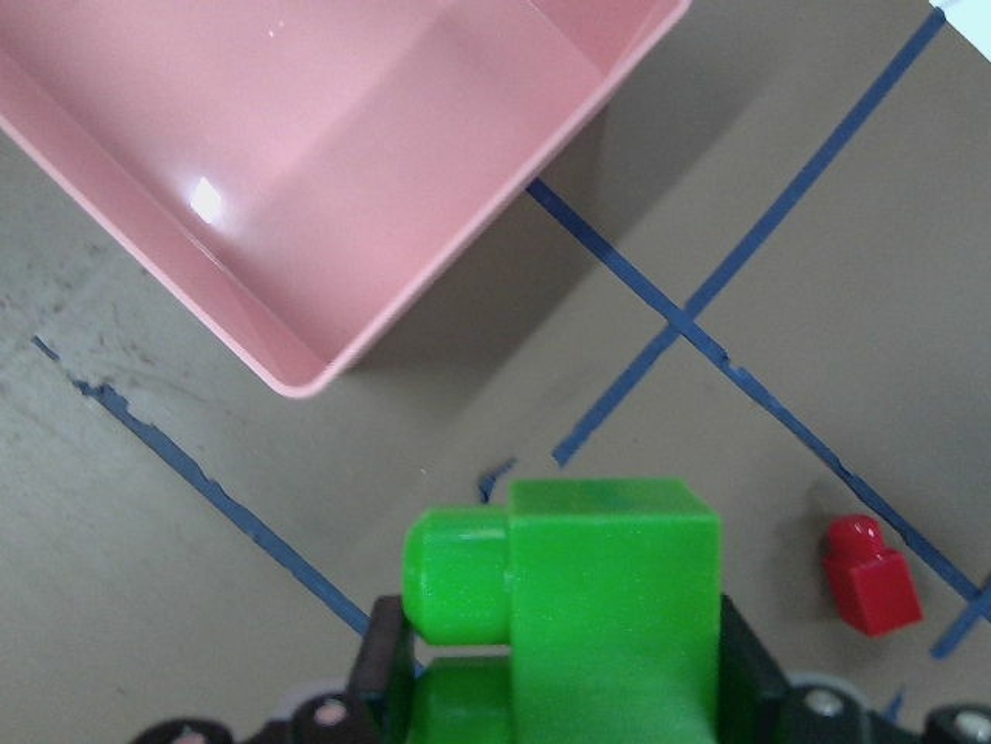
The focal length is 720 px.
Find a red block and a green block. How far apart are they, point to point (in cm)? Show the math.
Red block: pixel (869, 574), depth ≈ 37.4 cm
Green block: pixel (593, 574), depth ≈ 12.6 cm
Difference in the image plane ≈ 18.9 cm
Depth difference = 37.4 − 12.6 = 24.8 cm
Distance = √(difference in the image plane² + depth difference²) = √(18.9² + 24.8²) = 31.2 cm
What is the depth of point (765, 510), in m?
0.402
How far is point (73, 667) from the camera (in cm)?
37.8
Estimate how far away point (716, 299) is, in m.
0.402
